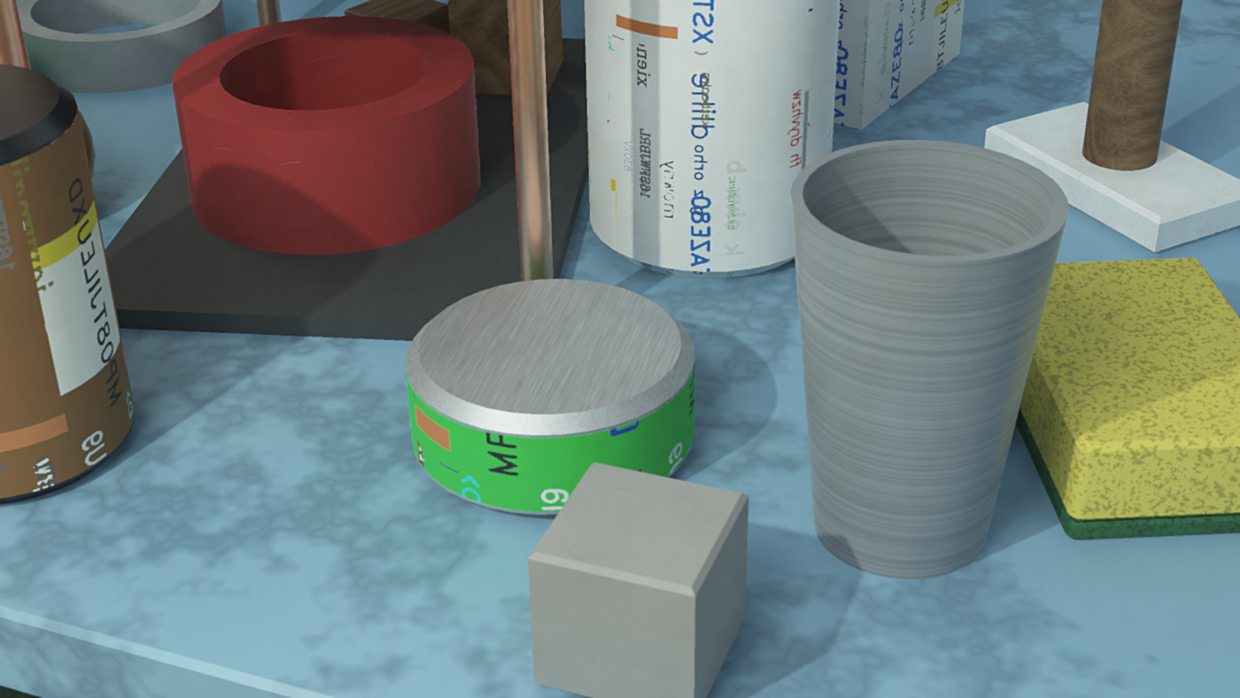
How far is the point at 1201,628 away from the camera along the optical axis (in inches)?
17.76

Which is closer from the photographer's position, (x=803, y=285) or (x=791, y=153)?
(x=803, y=285)

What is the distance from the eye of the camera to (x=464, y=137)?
634mm

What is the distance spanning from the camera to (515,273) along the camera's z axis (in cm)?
60.4

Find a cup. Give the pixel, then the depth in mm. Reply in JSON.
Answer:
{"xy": [917, 341], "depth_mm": 422}

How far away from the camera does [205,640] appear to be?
0.45 m

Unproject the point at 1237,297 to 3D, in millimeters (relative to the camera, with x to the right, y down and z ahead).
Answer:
(212, -18, 598)

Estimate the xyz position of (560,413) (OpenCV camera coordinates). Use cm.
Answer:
(-1.6, 1.8, 47.8)

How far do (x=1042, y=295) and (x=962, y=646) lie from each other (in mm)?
92

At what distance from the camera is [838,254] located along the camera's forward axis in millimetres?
419

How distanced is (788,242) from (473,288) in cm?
11.1

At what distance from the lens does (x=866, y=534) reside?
0.47 m

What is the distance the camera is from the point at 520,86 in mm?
524

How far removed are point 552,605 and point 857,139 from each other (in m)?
0.35

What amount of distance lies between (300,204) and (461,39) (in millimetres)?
152

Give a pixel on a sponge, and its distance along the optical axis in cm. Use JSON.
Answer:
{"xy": [1136, 400], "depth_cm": 48.5}

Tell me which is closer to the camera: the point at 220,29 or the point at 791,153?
the point at 791,153

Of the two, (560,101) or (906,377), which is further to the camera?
(560,101)

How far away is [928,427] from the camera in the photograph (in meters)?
0.44
